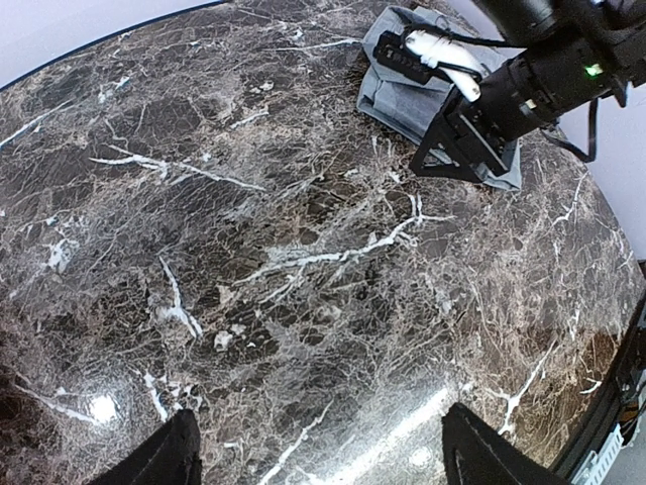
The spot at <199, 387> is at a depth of 9.3 inches.
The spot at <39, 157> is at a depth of 10.1 inches.
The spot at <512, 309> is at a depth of 12.8 inches.
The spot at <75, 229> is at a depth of 9.8 inches.
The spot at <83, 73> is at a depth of 11.6 inches.
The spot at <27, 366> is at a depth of 7.9 inches.
